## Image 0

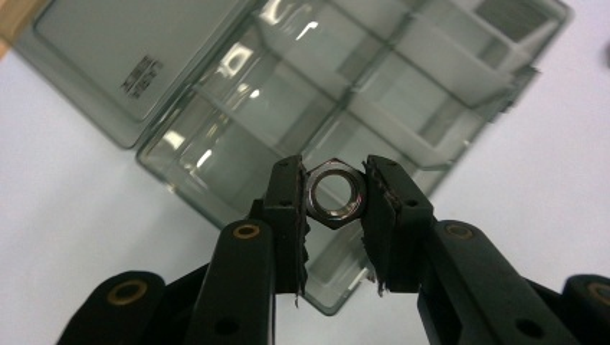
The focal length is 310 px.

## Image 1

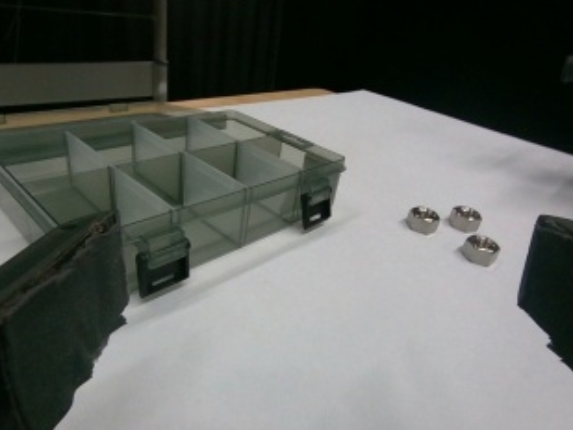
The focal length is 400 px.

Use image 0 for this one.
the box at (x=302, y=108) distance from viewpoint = 19.4 centimeters
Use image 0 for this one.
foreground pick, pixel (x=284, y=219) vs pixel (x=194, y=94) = Pixel (x=284, y=219)
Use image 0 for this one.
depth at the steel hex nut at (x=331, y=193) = 19.2 centimeters
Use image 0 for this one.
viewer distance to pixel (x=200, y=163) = 19.4 centimeters
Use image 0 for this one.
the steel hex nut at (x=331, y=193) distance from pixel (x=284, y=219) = 12.3 centimeters
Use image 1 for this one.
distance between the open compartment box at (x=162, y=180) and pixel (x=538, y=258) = 22.2 centimeters
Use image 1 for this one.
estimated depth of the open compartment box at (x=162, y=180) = 25.9 centimeters
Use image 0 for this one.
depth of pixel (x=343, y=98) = 19.3 centimeters
